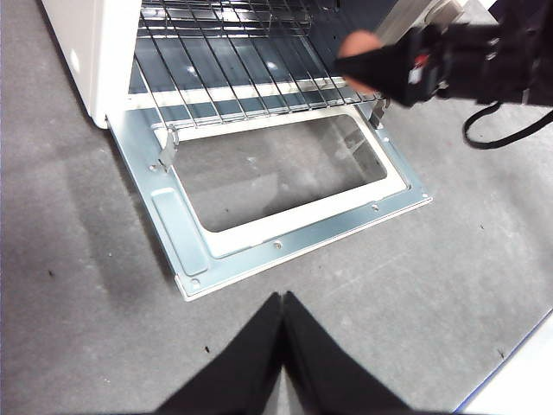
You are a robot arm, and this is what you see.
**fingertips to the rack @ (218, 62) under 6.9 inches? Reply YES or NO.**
NO

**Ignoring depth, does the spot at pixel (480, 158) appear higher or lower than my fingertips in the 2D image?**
higher

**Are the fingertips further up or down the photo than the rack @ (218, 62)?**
down

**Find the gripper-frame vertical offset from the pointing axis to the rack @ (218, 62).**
up 2.7 inches

